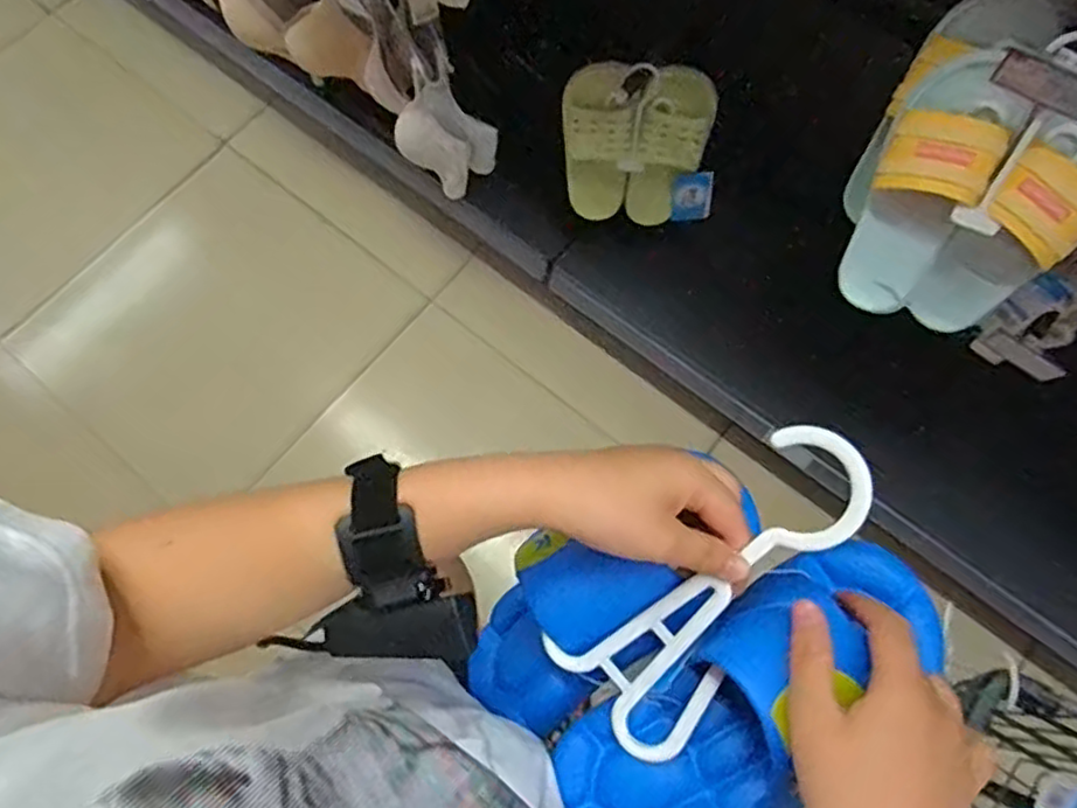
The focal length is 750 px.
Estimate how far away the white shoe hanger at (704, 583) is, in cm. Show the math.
Edges: (610, 714), (873, 482)
Physical span ≈ 18.1 cm
Span in the image = sqrt((873 - 610)^2 + (714 - 482)^2) = 351 px
Distance = focal length * physical span / span in the image = 750 * 18.1 / 351 = 38.7 cm
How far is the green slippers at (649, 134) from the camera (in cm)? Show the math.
Edges: (640, 63), (640, 225)
Physical span ≈ 23.6 cm
Span in the image = 225 - 63 = 162 px
Distance = focal length * physical span / span in the image = 750 * 23.6 / 162 = 109.3 cm
